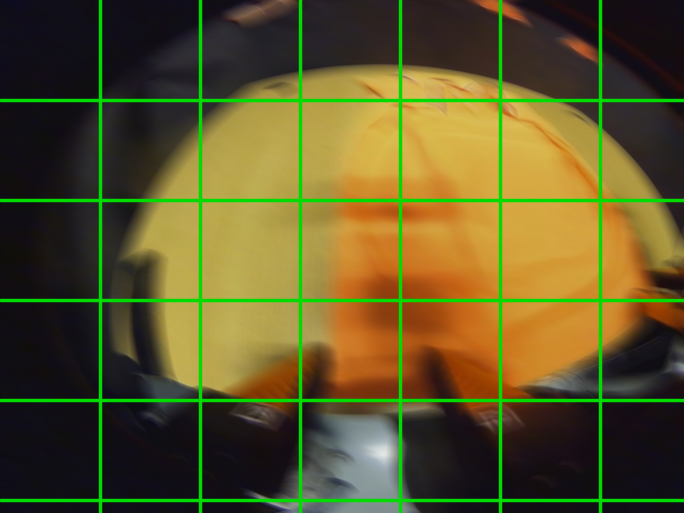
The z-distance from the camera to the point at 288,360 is 0.14 meters.
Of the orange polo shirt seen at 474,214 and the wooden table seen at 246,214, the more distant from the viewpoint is the wooden table.
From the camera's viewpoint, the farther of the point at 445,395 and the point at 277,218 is the point at 277,218.
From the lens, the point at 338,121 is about 0.26 meters away.
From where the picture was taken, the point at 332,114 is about 0.27 meters away.
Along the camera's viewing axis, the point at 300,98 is 0.33 meters out.
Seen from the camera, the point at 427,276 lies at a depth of 0.15 meters.
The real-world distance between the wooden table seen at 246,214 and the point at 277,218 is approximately 0.04 meters.
